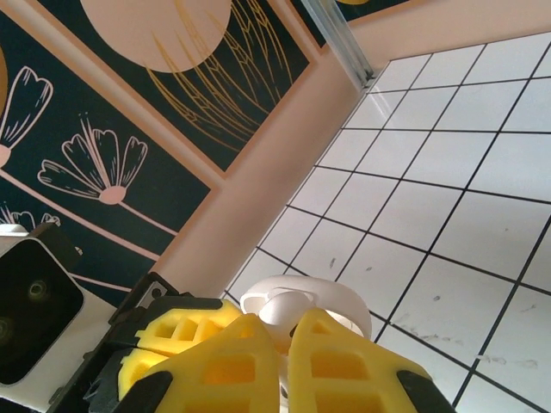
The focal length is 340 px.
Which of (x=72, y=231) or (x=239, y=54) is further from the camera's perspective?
(x=239, y=54)

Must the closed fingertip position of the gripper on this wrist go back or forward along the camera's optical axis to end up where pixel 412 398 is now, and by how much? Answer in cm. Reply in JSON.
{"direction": "back", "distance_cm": 3.9}

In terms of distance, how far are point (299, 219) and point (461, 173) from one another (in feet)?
0.891

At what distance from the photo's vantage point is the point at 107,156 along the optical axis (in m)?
0.550

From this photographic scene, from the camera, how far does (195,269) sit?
66.9 centimetres

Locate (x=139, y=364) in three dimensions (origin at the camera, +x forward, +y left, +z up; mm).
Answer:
(128, 52, -59)

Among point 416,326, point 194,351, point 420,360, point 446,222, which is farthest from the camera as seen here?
point 446,222

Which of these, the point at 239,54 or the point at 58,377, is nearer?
the point at 58,377

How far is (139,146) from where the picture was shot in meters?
0.575

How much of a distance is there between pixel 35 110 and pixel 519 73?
2.325 ft

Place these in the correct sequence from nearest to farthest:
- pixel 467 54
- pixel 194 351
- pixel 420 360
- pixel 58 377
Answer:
pixel 194 351, pixel 58 377, pixel 420 360, pixel 467 54

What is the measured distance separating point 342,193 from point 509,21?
1.228 feet

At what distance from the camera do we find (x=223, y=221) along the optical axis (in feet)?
2.242

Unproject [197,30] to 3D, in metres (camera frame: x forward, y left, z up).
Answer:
(0.593, 0.136, 0.316)

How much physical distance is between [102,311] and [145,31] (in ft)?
1.729

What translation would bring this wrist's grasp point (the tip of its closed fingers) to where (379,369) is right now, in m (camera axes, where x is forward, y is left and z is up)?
(-0.030, -0.017, 0.005)

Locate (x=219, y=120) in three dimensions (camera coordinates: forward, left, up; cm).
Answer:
(64.6, 10.7, 17.0)

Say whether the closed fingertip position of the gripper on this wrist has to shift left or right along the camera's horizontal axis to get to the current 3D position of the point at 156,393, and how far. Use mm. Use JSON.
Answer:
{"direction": "left", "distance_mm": 22}

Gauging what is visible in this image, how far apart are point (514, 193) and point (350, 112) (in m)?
0.396

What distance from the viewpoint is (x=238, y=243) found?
0.708 metres

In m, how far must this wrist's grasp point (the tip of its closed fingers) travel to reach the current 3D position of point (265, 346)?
0.022

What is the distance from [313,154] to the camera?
0.718 meters

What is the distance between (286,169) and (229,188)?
140mm

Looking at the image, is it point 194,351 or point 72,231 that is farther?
point 72,231

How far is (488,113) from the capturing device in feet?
1.606

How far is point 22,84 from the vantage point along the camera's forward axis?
474 millimetres

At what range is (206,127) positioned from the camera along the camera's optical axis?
635mm
